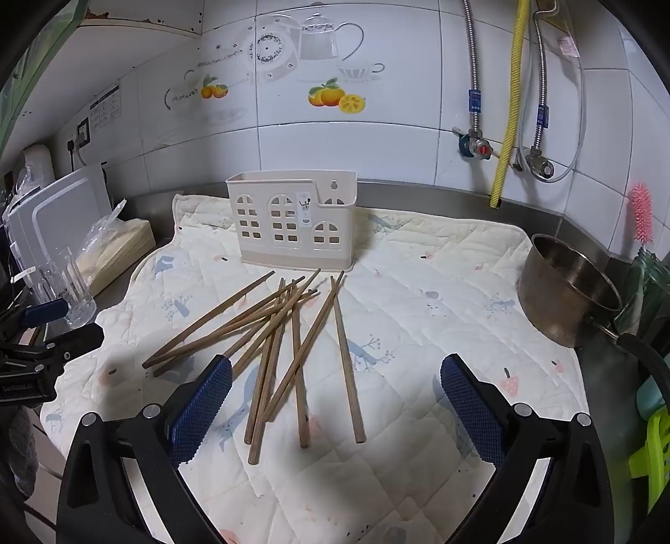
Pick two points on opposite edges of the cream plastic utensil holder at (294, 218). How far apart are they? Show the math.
True size ≈ 15.6 cm
Edges: (291, 170), (291, 268)
Apparent size = 268 - 170 = 98 px
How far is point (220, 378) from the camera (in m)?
0.097
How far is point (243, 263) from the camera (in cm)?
42.2
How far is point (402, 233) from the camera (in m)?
0.446
